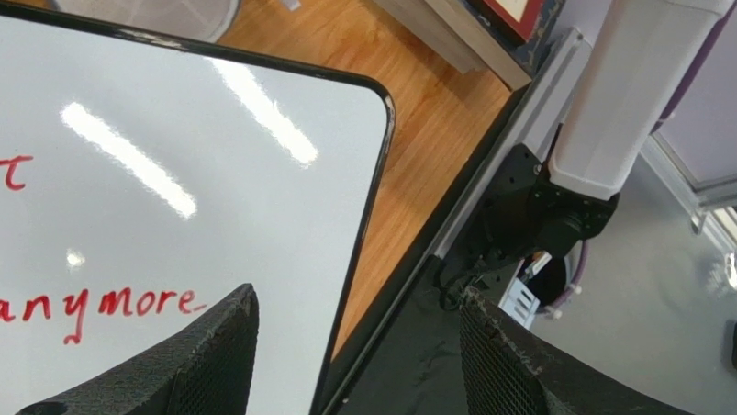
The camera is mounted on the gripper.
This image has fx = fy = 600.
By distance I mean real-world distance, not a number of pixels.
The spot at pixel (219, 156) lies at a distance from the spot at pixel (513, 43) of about 0.369 m.
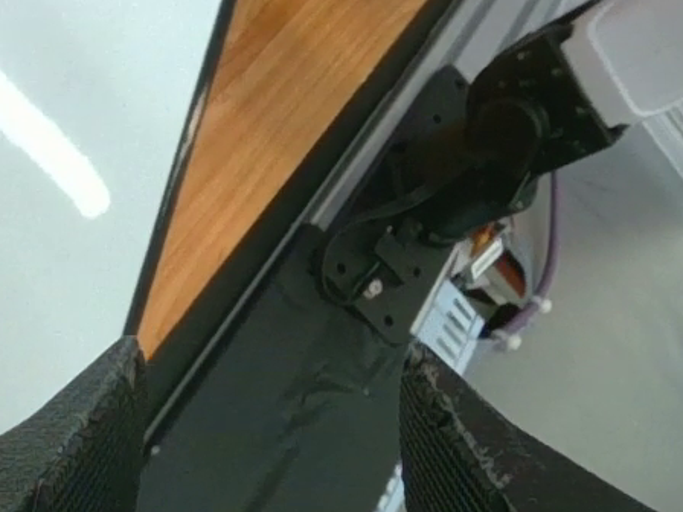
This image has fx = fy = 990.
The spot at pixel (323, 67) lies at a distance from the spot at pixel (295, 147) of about 0.062 m.
